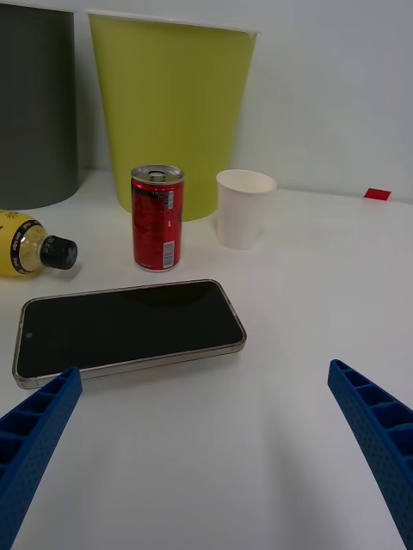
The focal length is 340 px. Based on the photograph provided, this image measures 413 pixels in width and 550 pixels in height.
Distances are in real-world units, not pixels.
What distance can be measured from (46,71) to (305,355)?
0.418m

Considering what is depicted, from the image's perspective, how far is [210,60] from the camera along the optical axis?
35.2 centimetres

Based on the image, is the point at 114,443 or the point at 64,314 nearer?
the point at 114,443

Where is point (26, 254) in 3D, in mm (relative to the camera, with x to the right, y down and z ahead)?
(-171, -20, 321)

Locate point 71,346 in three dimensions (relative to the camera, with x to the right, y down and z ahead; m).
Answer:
(-0.095, 0.051, 0.240)

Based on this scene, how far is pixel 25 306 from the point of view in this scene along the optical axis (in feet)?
0.900

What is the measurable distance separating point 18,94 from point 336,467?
471 mm

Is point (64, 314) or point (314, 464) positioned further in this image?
point (64, 314)

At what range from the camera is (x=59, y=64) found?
39.6 centimetres

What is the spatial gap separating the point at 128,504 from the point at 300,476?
0.353 feet

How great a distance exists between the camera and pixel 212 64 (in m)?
0.356

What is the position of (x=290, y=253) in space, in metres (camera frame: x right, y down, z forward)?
(0.109, -0.029, 0.435)

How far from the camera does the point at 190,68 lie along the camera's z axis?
351 mm

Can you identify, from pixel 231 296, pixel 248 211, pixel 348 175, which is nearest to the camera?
pixel 231 296

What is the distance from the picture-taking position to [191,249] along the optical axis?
1.380 feet

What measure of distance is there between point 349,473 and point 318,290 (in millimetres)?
197

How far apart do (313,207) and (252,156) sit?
0.458ft

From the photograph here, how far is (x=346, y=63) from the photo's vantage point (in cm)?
49.7

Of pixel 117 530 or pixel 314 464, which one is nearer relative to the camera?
pixel 117 530

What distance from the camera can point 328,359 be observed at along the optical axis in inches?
11.65

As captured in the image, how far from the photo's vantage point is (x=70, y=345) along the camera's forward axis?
0.791 ft

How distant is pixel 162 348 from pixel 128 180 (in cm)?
28.3

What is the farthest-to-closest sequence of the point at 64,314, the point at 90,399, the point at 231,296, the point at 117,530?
1. the point at 231,296
2. the point at 64,314
3. the point at 90,399
4. the point at 117,530
